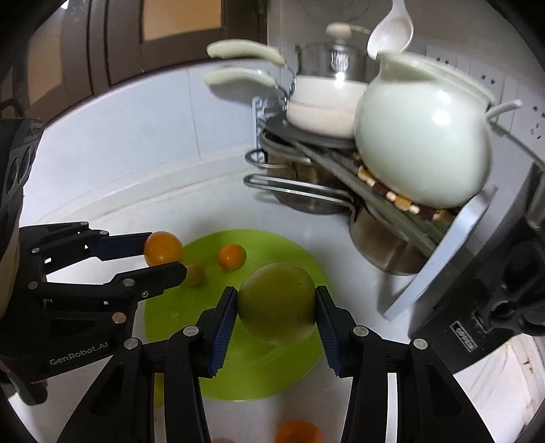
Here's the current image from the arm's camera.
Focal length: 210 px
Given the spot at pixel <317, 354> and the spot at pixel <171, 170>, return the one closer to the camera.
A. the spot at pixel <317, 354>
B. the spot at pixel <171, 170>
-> A
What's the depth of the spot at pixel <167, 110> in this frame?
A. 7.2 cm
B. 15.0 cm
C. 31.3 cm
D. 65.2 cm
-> C
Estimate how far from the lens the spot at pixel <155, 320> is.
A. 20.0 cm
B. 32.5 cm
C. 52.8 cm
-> A
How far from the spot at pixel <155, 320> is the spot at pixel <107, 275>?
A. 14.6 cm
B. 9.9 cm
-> A
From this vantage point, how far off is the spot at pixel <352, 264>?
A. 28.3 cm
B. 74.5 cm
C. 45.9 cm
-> A
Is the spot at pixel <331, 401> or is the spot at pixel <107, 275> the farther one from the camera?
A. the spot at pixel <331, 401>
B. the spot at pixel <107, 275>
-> B
